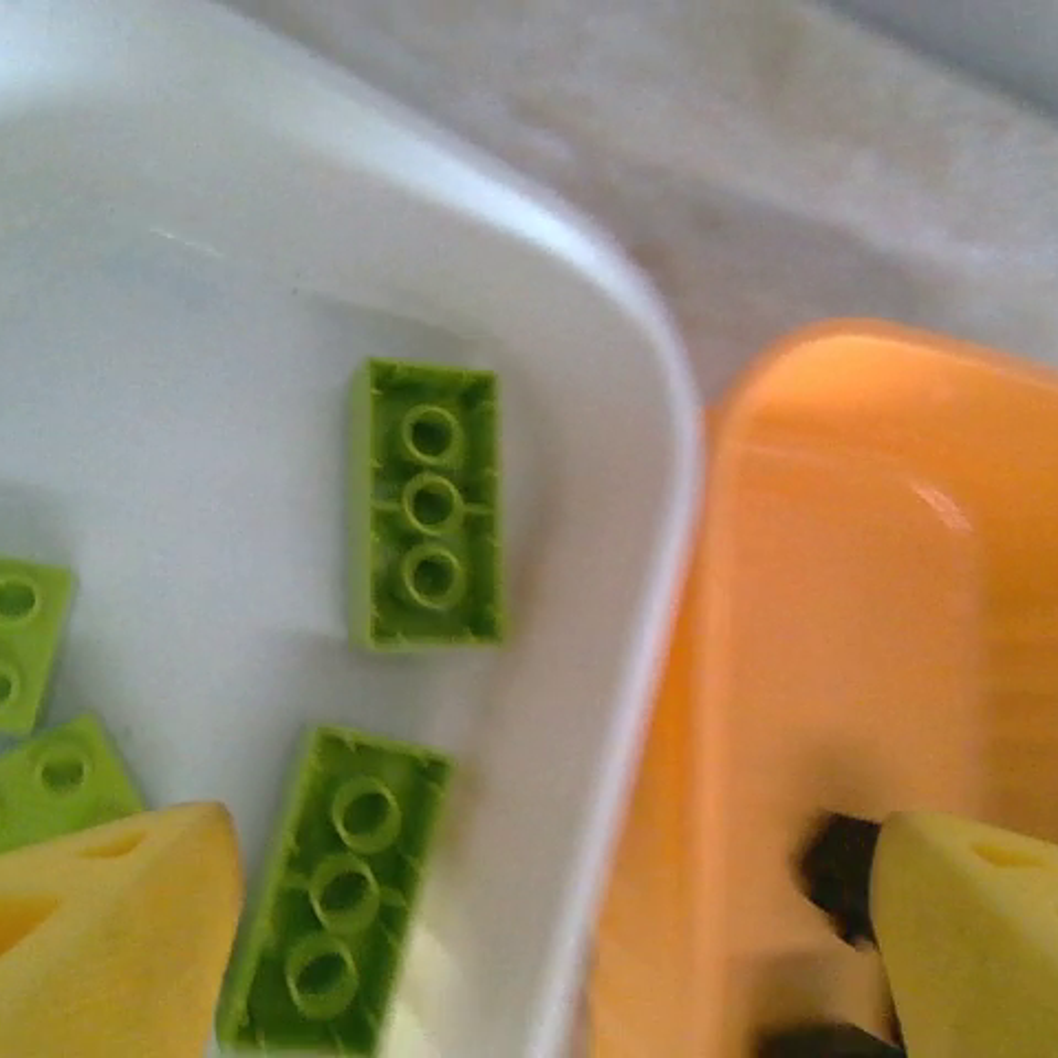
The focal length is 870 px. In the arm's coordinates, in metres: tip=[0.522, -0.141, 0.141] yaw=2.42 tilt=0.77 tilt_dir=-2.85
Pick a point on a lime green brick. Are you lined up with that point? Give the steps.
Lime green brick: pixel (316, 959)
Spot straight below the gripper: (341, 772)
Error right in the image ≈ -0.002 m
Error up in the image ≈ -0.037 m
Image right, in the arm's axes = (cos(yaw), sin(yaw)) = (cos(2.42), sin(2.42)) = (-0.751, 0.661)
Image up, in the arm's axes = (-sin(yaw), cos(yaw)) = (-0.661, -0.751)
Move = error right · image right + error up · image up = -0.002 · (-0.751, 0.661) + (-0.037) · (-0.661, -0.751) = (0.026, 0.026) m
New position = tip + move = (0.522, -0.141) + (0.026, 0.026) = (0.548, -0.115) m
Length of the move = √(0.026² + 0.026²) = 0.037 m
Lined up (within 0.02 m)? 0.037 ≥ 0.02, so no
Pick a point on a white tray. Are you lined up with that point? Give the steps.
White tray: pixel (146, 225)
Spot straight below the gripper: (341, 772)
Error right in the image ≈ -0.046 m
Error up in the image ≈ 0.116 m
Image right, in the arm's axes = (cos(yaw), sin(yaw)) = (cos(2.42), sin(2.42)) = (-0.751, 0.661)
Image up, in the arm's axes = (-sin(yaw), cos(yaw)) = (-0.661, -0.751)
Move = error right · image right + error up · image up = -0.046 · (-0.751, 0.661) + 0.116 · (-0.661, -0.751) = (-0.042, -0.118) m
New position = tip + move = (0.522, -0.141) + (-0.042, -0.118) = (0.480, -0.259) m
Length of the move = √((-0.042)² + (-0.118)²) = 0.125 m
Lined up (within 0.02 m)? 0.125 ≥ 0.02, so no
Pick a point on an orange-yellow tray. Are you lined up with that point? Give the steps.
Orange-yellow tray: pixel (940, 616)
Spot straight below the gripper: (341, 772)
Error right in the image ≈ 0.195 m
Error up in the image ≈ 0.042 m
Image right, in the arm's axes = (cos(yaw), sin(yaw)) = (cos(2.42), sin(2.42)) = (-0.751, 0.661)
Image up, in the arm's axes = (-sin(yaw), cos(yaw)) = (-0.661, -0.751)
Move = error right · image right + error up · image up = 0.195 · (-0.751, 0.661) + 0.042 · (-0.661, -0.751) = (-0.174, 0.097) m
New position = tip + move = (0.522, -0.141) + (-0.174, 0.097) = (0.348, -0.044) m
Length of the move = √((-0.174)² + 0.097²) = 0.199 m
Lined up (within 0.02 m)? 0.199 ≥ 0.02, so no
